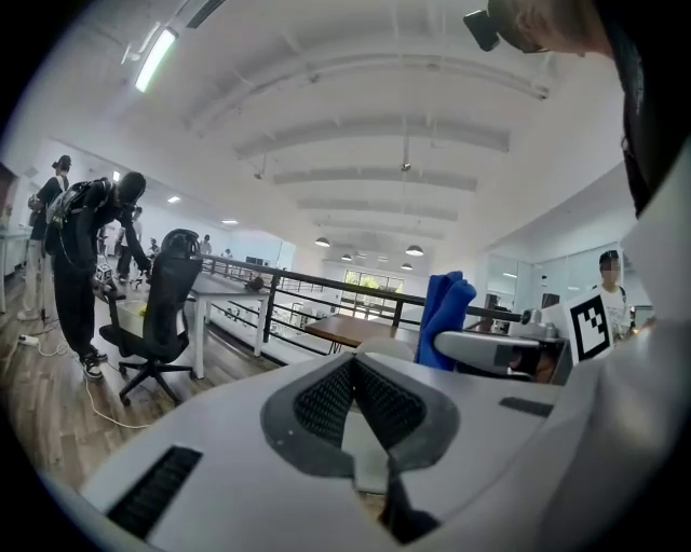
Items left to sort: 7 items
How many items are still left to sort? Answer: There are 7 items left to sort.
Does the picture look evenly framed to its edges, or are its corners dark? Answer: The corners are dark.
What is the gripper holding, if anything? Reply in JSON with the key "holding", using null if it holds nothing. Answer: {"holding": null}
Looking at this photo, is the cloth @ (444, 314) or point (376, 127) farther from where the picture was taken? Answer: point (376, 127)
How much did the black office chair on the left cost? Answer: The photo doesn't show what the chair cost, so I can't tell.
